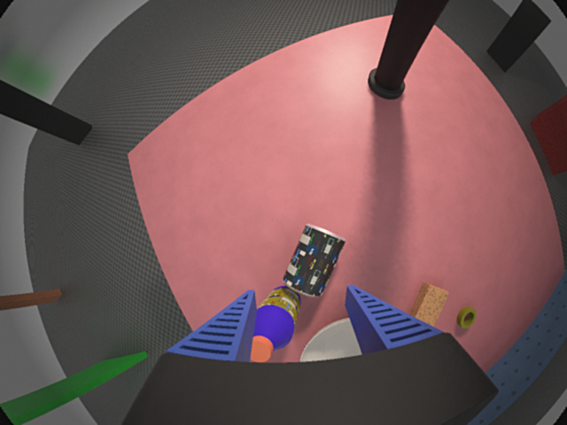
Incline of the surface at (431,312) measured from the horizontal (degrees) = 0
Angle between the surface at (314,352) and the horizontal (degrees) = 40
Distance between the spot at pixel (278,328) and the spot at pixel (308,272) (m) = 0.107
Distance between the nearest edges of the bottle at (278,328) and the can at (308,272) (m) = 0.016
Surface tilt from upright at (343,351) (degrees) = 90
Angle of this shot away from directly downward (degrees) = 11
